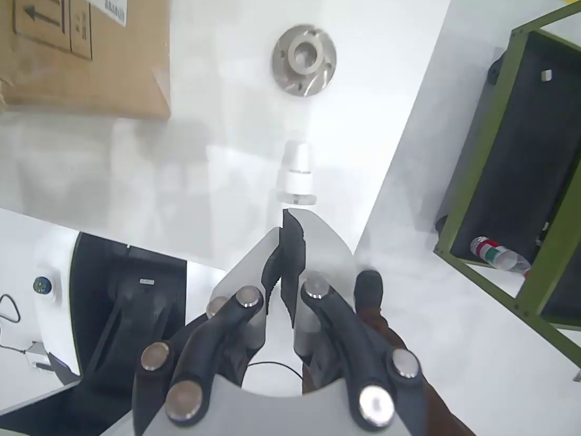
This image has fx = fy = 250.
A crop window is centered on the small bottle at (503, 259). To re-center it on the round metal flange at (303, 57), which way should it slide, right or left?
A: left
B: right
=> A
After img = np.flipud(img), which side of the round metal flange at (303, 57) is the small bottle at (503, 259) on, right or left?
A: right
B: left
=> A
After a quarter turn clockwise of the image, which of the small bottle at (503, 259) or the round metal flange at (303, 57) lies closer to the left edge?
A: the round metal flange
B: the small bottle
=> B
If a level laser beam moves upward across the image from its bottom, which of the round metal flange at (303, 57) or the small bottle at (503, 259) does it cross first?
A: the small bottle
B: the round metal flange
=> A
